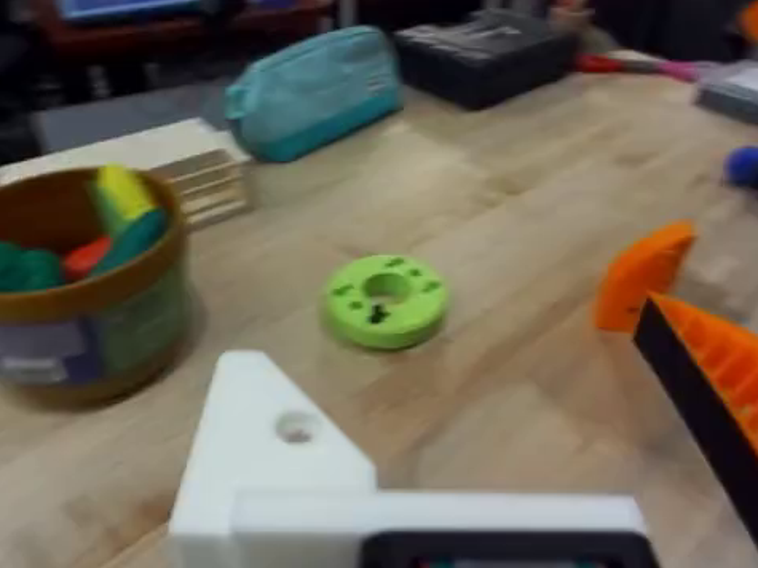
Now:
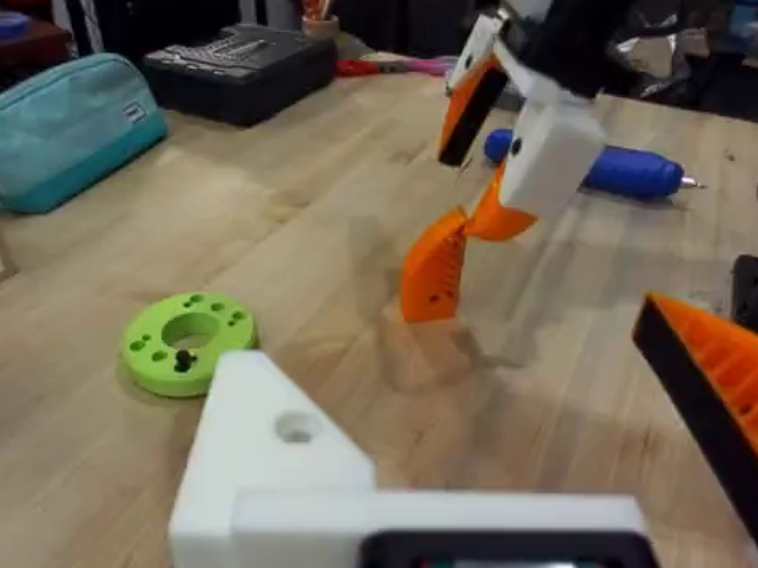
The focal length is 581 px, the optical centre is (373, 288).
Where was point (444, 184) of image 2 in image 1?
[668, 196]
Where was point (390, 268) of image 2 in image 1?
[591, 271]
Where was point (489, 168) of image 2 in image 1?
[726, 187]
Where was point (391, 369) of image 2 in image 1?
[571, 371]
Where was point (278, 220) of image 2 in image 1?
[487, 204]
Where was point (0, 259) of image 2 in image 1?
[246, 195]
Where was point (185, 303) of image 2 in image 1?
[387, 264]
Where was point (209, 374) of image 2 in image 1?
[398, 331]
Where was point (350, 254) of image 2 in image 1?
[551, 250]
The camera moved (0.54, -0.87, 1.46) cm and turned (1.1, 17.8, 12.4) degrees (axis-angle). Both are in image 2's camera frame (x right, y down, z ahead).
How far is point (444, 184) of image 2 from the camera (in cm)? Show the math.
In image 1: (668, 196)
Lens distortion: small
Corrected for the turn = (668, 196) rotated by (-1.1, -17.8, -12.4) degrees = (445, 178)
Disparity in y = 178 − 184 = -6 px, too small to triangulate
Depth by eye ≈ 62.1 cm
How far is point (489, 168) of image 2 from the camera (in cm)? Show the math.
In image 1: (726, 187)
Lens distortion: small
Corrected for the turn = (726, 187) rotated by (-1.1, -17.8, -12.4) degrees = (489, 163)
Disparity in y = 163 − 168 = -5 px, too small to triangulate
Depth by eye ≈ 65.6 cm
